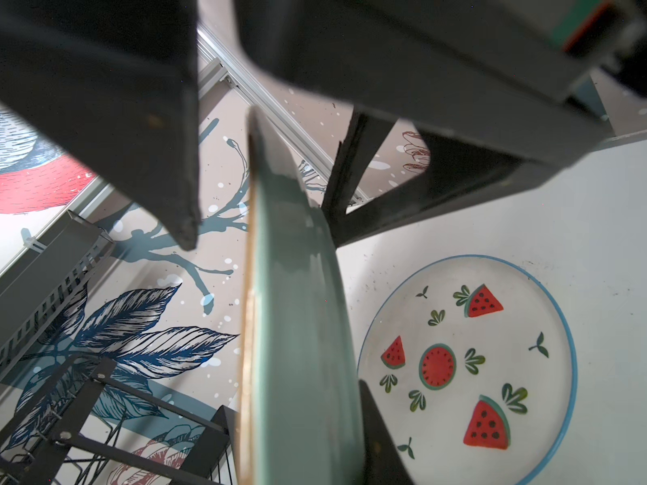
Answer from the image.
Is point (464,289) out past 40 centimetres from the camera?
no
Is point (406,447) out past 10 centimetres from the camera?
yes
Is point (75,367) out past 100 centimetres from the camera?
no
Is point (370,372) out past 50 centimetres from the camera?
no
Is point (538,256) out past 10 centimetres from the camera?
yes
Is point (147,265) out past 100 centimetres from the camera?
no
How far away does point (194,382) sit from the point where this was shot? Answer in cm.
58.0 centimetres
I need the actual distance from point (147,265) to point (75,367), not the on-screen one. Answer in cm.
19.5 centimetres
